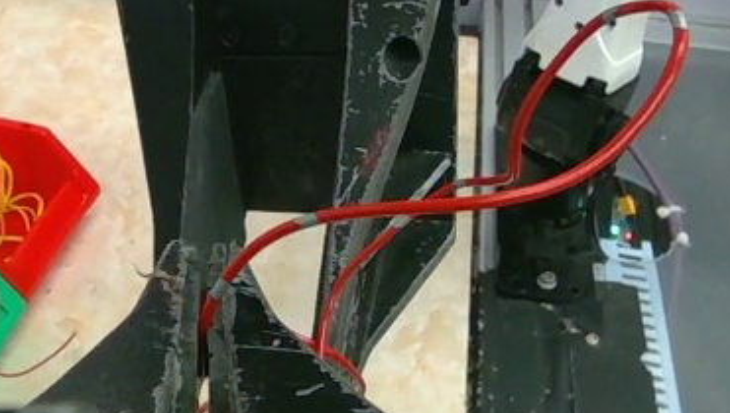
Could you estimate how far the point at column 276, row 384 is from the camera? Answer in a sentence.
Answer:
In camera coordinates, the point at column 276, row 384 has a depth of 8.7 cm.
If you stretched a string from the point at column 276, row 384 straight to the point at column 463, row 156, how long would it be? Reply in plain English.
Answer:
Straight-line distance, the point at column 276, row 384 to the point at column 463, row 156: 68.2 cm.
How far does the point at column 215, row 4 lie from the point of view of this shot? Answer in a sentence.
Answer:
The point at column 215, row 4 sits 19.7 cm from the camera.
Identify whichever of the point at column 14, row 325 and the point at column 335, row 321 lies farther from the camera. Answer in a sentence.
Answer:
Comparing the point at column 335, row 321 and the point at column 14, row 325, the more distant object is the point at column 14, row 325.
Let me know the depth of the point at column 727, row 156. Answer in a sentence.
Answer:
The camera sees the point at column 727, row 156 at a depth of 79.2 cm.
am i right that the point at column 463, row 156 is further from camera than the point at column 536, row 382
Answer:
yes
